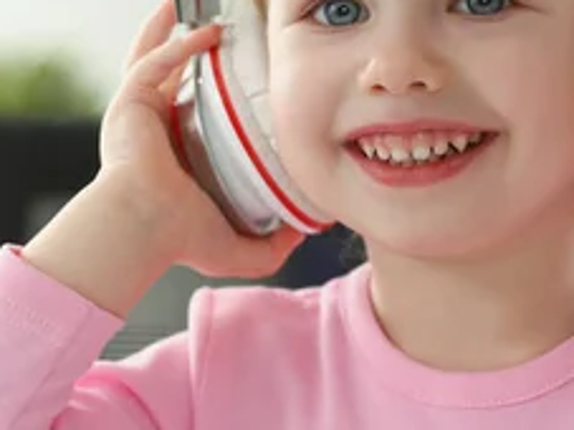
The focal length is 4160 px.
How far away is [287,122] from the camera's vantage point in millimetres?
2171

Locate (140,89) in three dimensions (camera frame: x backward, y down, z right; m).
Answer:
(-2.34, -0.07, -0.08)

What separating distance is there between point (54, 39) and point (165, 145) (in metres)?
3.06

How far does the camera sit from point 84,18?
212 inches

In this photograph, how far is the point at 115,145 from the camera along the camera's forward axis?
2.36 m

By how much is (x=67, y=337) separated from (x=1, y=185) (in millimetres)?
680

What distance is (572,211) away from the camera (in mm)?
2232

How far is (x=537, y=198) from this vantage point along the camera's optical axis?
2.13m

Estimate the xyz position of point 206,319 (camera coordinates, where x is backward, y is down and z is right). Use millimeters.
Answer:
(-2369, 60, -46)

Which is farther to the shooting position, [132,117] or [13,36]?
[13,36]

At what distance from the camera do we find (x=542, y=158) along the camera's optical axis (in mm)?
2104

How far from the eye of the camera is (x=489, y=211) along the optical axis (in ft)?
6.93

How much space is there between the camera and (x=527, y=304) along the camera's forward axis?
7.33 feet

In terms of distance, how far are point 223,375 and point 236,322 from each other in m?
0.05

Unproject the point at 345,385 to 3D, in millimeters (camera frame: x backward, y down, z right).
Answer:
(-2280, 93, 32)

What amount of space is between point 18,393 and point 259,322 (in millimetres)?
259

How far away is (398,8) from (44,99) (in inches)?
109

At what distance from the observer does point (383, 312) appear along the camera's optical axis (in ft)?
7.56

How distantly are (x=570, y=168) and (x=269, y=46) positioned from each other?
185mm

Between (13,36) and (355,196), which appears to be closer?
(355,196)
